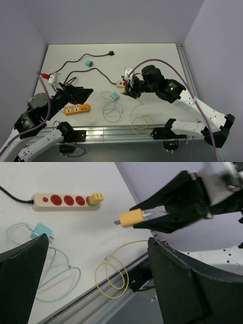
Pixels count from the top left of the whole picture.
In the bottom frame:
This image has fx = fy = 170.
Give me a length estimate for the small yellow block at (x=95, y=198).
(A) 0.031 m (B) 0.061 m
(B) 0.061 m
